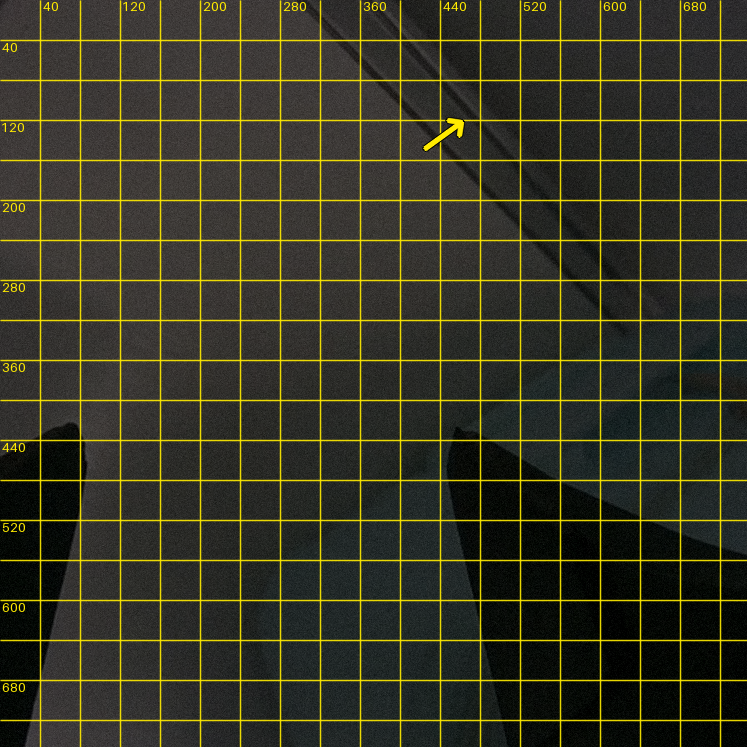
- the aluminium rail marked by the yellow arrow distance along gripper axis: 24.1 cm.
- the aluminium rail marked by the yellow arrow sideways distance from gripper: Right by 9.5 cm.
